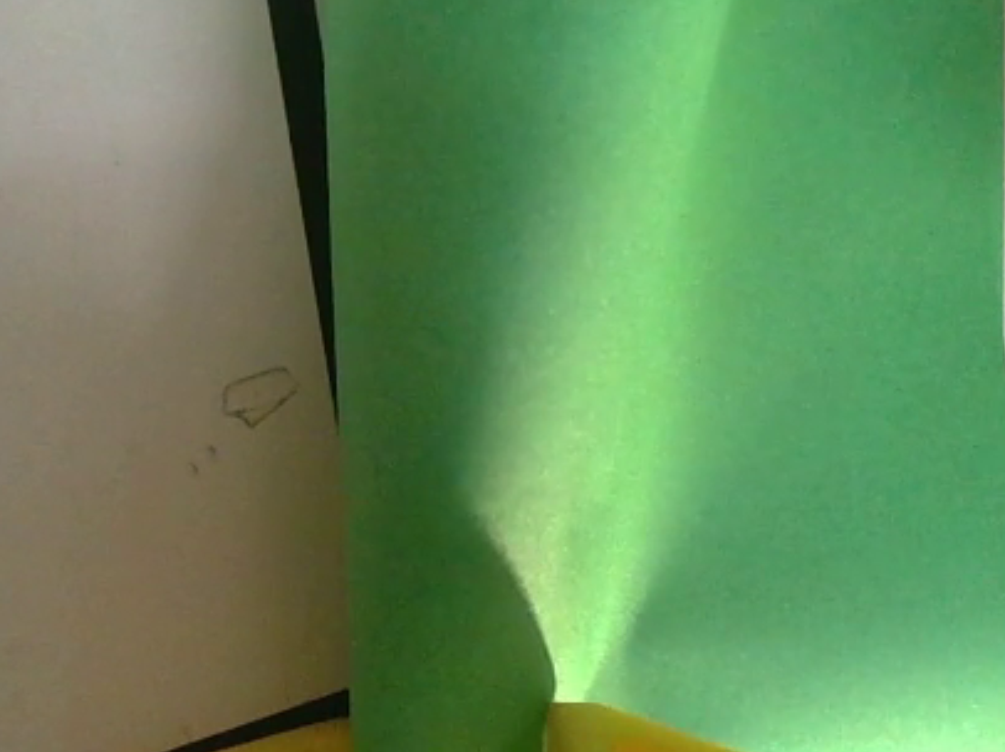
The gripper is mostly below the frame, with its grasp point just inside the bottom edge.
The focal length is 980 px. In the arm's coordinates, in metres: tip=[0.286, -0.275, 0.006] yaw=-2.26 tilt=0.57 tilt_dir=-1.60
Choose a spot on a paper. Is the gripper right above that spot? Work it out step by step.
Paper: at (672, 241)
Where the gripper would land: (458, 747)
Gap right in the image ≈ 0.024 m
Gap up in the image ≈ 0.048 m
Image right, in the arm's axes = (cos(yaw), sin(yaw)) = (cos(-2.26), sin(-2.26)) = (-0.636, -0.772)
Image up, in the arm's axes = (-sin(yaw), cos(yaw)) = (0.772, -0.636)
Move = gap right × image right + gap up × image up = 0.024 × (-0.636, -0.772) + 0.048 × (0.772, -0.636) = (0.022, -0.049) m
Target = tip + move = (0.286, -0.275) + (0.022, -0.049) = (0.308, -0.324) m
Distance to move = √(0.022² + (-0.049)²) = 0.054 m
Lined up (within 0.02 m)? 0.054 ≥ 0.02, so no
